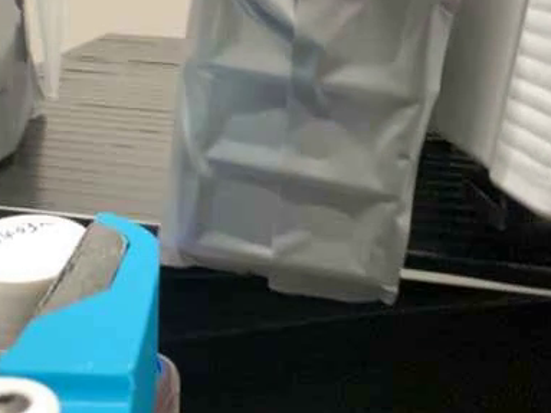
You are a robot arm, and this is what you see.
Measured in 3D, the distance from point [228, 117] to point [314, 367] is two hundred five millimetres.
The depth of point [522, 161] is two hundred fifteen millimetres.
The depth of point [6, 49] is three hundred sixteen millimetres.
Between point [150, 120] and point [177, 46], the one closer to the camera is point [150, 120].
